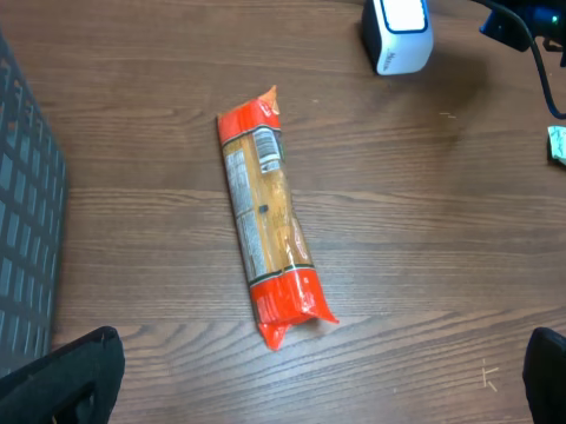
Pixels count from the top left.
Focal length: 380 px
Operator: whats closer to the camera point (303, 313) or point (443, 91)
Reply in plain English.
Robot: Of point (443, 91) and point (303, 313), the one nearer the lens is point (303, 313).
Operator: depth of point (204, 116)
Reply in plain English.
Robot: Measured from the camera, point (204, 116) is 532 mm away.
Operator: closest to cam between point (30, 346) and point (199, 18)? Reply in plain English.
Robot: Weighing point (30, 346) against point (199, 18) for camera distance, the nearer is point (30, 346).
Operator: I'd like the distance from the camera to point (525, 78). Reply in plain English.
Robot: In this image, the depth of point (525, 78) is roughly 636 mm.
